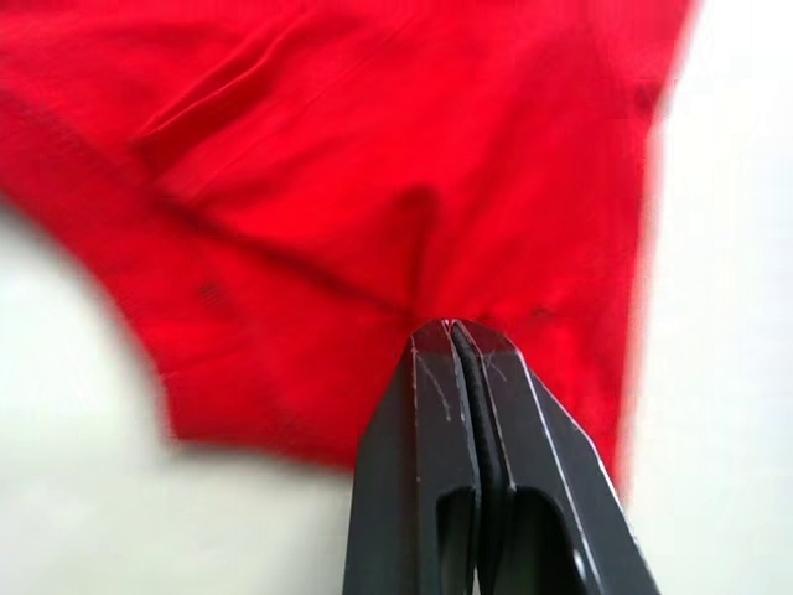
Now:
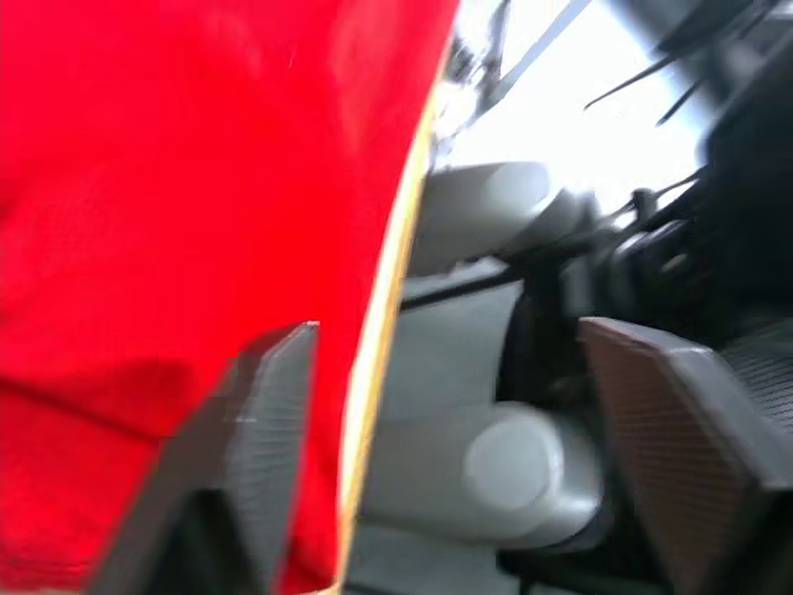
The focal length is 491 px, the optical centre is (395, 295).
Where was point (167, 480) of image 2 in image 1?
on the gripper
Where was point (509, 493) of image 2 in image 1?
out of view
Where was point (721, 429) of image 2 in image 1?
on the gripper
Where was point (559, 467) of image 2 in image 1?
out of view
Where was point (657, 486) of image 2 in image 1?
on the gripper
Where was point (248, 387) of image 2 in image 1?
on the gripper
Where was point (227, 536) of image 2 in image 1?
on the gripper
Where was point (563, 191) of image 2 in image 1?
out of view
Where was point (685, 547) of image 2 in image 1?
on the gripper
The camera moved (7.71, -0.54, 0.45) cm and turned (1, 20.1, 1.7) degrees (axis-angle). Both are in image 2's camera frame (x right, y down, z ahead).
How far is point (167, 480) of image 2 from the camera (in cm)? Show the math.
Same point in image 1: it moves with the camera, so can't triangulate
Depth ~ 6.0 cm
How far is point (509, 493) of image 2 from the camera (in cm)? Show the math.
Same point in image 1: out of view, so can't triangulate
Depth ~ 31.9 cm
